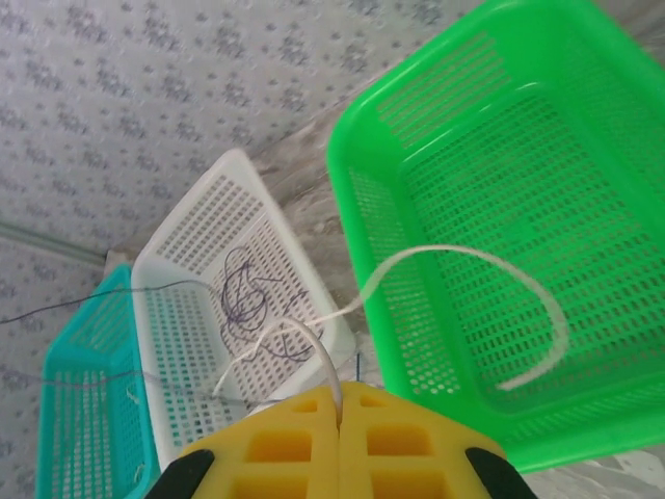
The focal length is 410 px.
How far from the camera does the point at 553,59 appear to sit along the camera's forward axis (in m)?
0.384

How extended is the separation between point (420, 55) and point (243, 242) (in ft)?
1.209

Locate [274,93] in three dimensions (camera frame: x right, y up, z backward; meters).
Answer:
(-0.090, 0.239, -0.617)

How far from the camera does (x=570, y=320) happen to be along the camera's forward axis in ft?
1.097

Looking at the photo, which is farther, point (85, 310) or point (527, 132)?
point (85, 310)

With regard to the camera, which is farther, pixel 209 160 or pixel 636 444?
pixel 209 160

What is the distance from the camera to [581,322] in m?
0.332

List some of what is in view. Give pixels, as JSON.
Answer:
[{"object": "pale whitish cable", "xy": [457, 248]}]

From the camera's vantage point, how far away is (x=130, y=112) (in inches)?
24.58

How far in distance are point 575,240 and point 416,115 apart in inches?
8.34

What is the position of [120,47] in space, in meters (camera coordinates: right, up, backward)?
(-0.281, 0.267, -0.528)

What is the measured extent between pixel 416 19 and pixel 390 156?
0.205 m

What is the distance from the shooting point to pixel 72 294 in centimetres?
91.4

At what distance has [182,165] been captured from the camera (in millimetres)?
739

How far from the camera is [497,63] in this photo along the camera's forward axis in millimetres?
415

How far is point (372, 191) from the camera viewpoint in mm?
443

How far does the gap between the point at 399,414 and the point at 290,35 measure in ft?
1.848

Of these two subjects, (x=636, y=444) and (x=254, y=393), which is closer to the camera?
(x=636, y=444)
